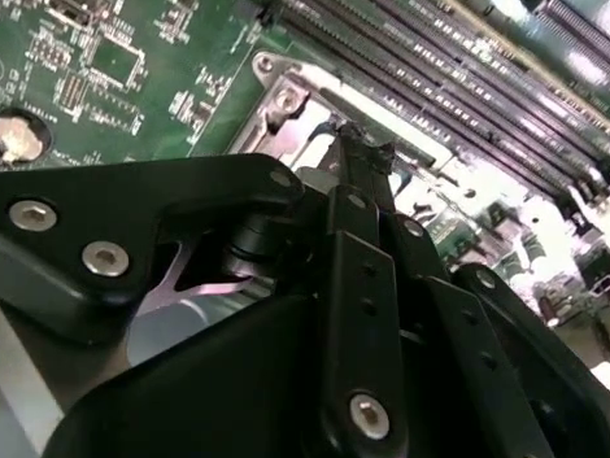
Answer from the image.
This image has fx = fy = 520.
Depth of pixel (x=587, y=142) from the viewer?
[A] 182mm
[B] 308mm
[A]
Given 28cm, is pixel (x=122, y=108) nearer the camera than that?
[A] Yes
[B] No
[A]
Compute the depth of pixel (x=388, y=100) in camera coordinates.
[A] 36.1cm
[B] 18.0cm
[B]
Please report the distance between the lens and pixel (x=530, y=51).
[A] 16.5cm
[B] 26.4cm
[A]
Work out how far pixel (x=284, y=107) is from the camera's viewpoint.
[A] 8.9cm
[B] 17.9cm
[B]
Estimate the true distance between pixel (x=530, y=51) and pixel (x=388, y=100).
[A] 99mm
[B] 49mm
[B]
